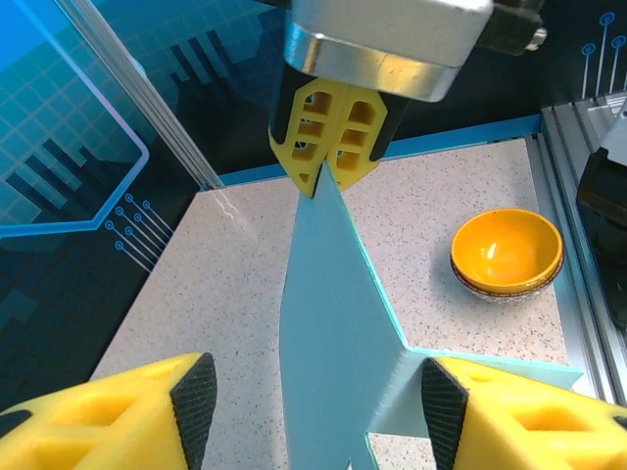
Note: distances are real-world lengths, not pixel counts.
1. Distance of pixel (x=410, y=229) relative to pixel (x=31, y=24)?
Around 70.0 centimeters
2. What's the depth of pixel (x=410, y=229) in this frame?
Around 59.0 centimeters
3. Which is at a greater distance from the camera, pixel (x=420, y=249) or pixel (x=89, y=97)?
Pixel (x=89, y=97)
